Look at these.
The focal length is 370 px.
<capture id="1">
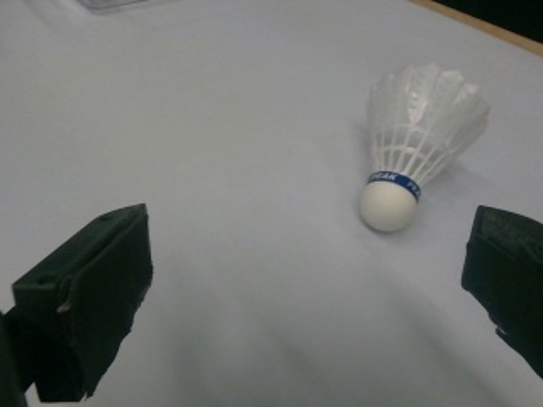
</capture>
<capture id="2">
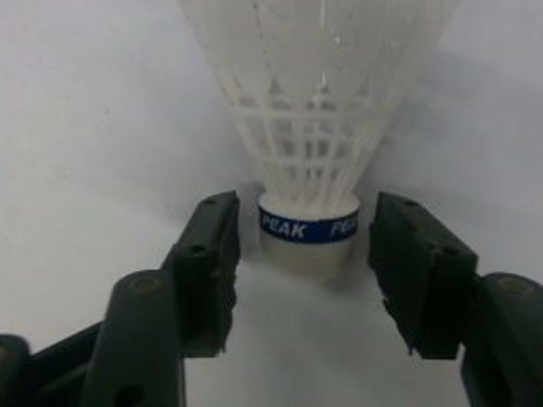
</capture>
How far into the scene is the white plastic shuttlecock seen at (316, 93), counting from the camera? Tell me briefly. 59 millimeters or so.
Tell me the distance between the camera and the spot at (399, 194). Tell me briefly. The camera is 110 millimeters from the spot at (399, 194).
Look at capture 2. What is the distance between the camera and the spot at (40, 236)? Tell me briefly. About 114 millimeters.
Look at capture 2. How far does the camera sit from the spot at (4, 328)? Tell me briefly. Somewhere near 119 millimeters.
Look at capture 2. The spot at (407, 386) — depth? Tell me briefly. I'd say 119 millimeters.
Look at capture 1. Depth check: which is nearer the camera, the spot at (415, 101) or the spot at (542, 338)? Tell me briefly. The spot at (542, 338) sits closer.
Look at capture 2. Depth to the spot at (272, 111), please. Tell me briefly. 62 millimeters.
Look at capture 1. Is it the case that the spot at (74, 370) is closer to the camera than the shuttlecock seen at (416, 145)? Yes
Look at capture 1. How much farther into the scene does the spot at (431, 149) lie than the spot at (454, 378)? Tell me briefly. 38 millimeters, approximately.
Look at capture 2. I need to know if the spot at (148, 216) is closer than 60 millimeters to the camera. No
